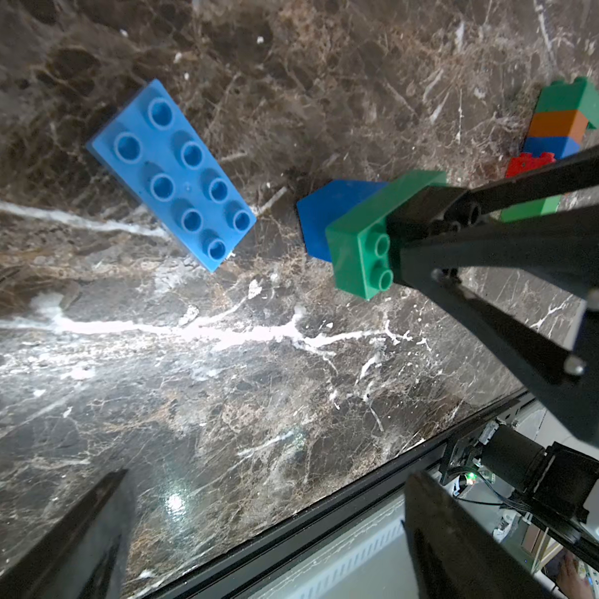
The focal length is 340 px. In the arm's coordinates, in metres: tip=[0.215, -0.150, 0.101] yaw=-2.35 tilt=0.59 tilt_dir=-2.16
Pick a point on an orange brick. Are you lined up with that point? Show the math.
Orange brick: at (564, 123)
Spot straight below the gripper: (162, 348)
Offset right in the picture ≈ 0.344 m
Offset up in the picture ≈ 0.109 m
Picture right, in the arm's axes = (cos(yaw), sin(yaw)) = (cos(-2.35), sin(-2.35)) = (-0.703, -0.711)
Picture up, in the arm's axes = (-sin(yaw), cos(yaw)) = (0.711, -0.703)
Move = offset right * picture right + offset up * picture up = 0.344 * (-0.703, -0.711) + 0.109 * (0.711, -0.703) = (-0.164, -0.321) m
Goal = tip + move = (0.215, -0.150) + (-0.164, -0.321) = (0.051, -0.471) m
Distance to move = sqrt((-0.164)^2 + (-0.321)^2) = 0.360 m
Lined up (within 0.02 m)? 0.360 >= 0.02, so no
